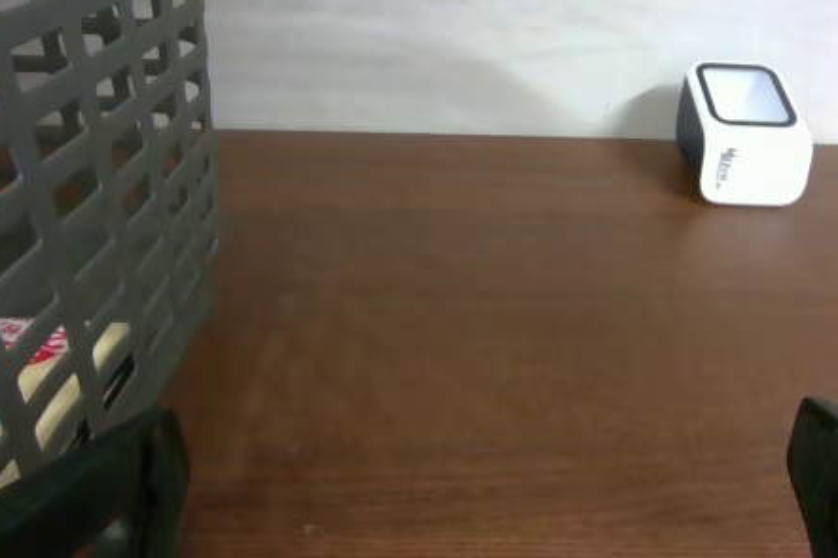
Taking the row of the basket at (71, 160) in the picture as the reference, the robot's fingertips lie below it.
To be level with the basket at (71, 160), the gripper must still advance 111 mm.
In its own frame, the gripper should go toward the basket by 133 mm to the left and 3 mm up.
